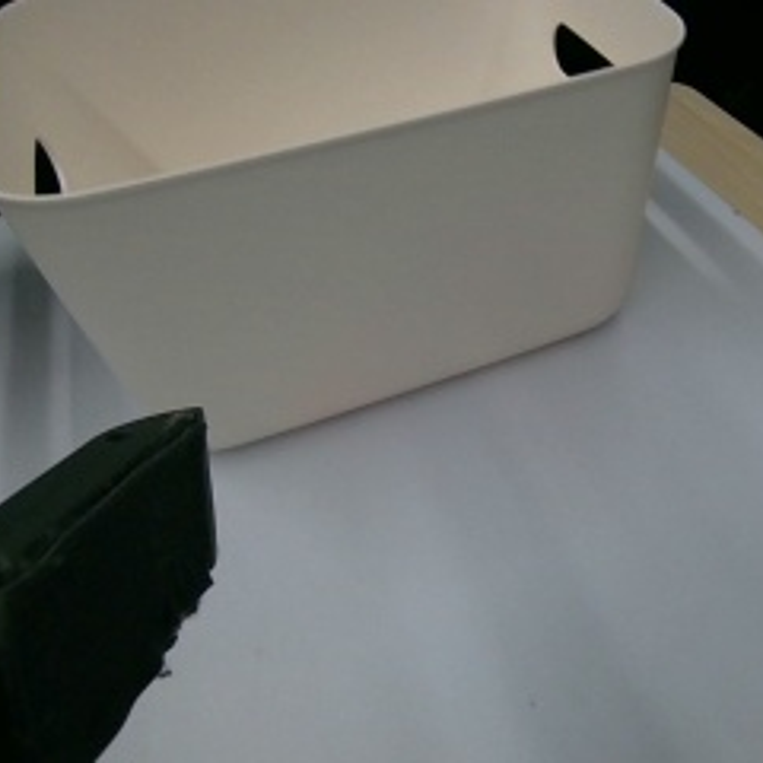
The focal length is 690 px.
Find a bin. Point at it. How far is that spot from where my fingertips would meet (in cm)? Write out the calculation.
Where the fingertips would meet: at (533, 421), depth ≈ 11.2 cm
Bin: at (348, 303), depth ≈ 27.5 cm
Ahead = object depth - fingertip depth = 27.5 - 11.2 = 16.3 cm
Right of the fingertips ≈ -6.1 cm
Down from the fingertips ≈ -3.7 cm
Distance = √(ahead² + right² + down²) = √(16.3² + (-6.1)² + (-3.7)²) = 17.8 cm
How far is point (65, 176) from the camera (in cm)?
31.3
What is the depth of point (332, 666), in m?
0.26
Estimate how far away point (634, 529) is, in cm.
29.3
